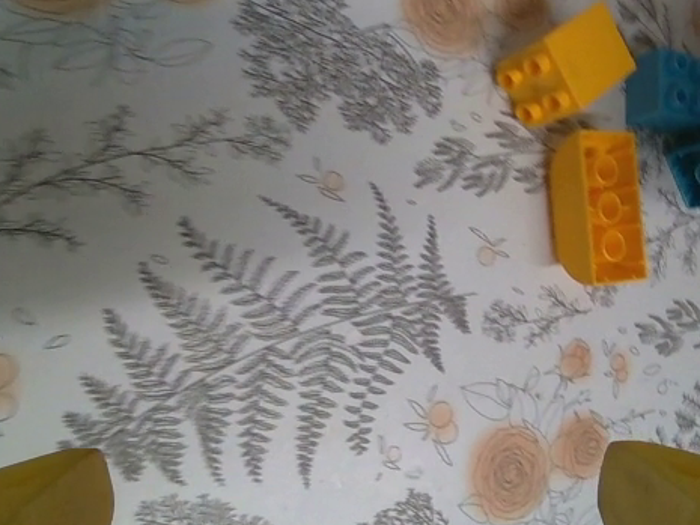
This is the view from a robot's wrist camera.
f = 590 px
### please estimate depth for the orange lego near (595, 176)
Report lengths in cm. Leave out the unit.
24.3

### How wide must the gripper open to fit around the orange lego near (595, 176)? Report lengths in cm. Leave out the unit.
3.7

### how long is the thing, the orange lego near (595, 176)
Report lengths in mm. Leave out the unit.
64

